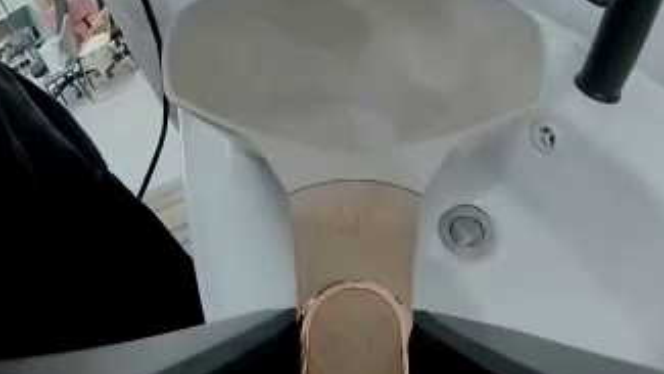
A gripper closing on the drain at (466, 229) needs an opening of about 5.4 centimetres.
